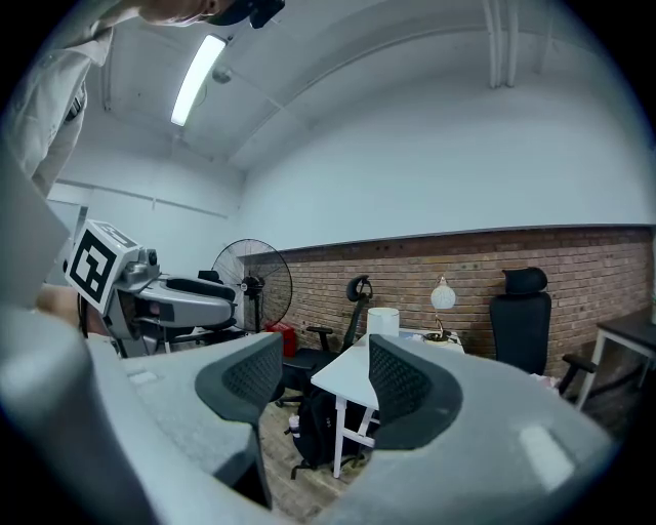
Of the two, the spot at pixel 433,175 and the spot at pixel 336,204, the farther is the spot at pixel 336,204.
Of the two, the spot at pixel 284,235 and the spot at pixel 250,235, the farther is the spot at pixel 250,235.
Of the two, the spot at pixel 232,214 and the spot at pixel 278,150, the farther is the spot at pixel 232,214.
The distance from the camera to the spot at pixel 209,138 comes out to one hundred seventy-five centimetres.
